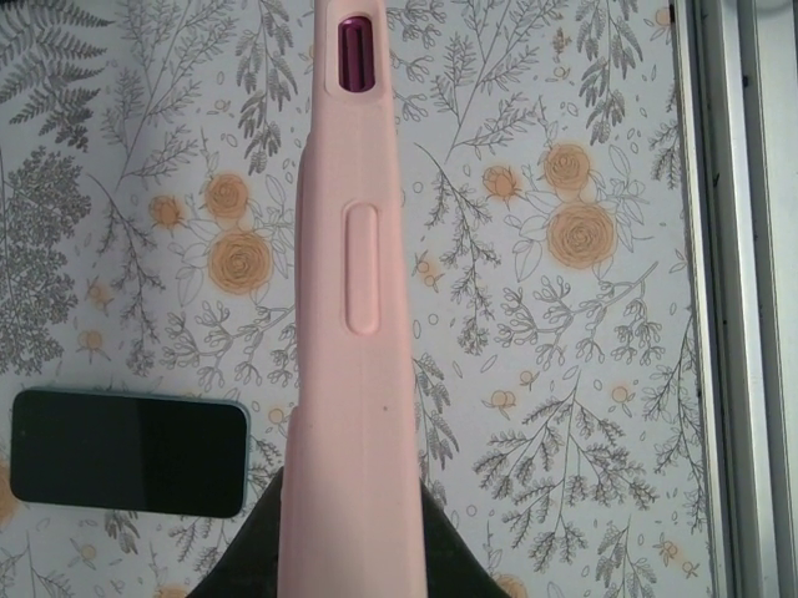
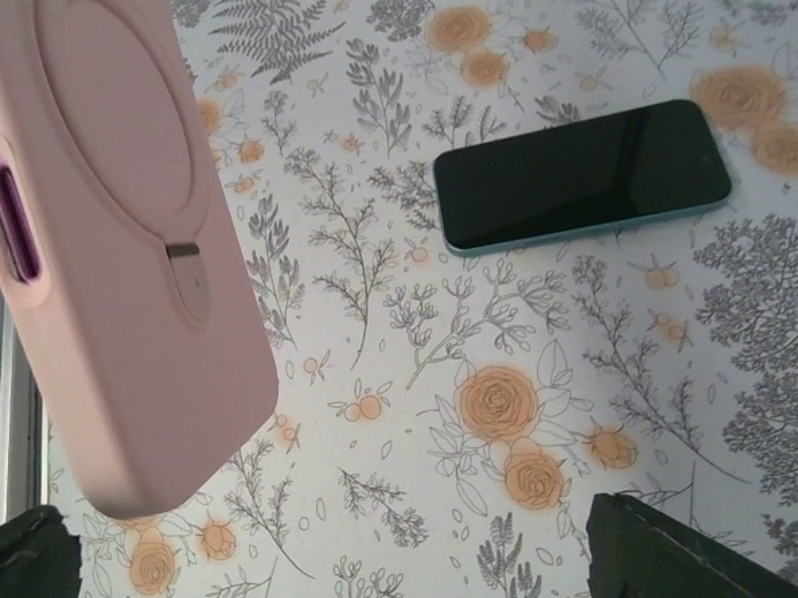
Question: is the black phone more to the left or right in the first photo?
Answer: left

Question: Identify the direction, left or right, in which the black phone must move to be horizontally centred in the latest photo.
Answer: left

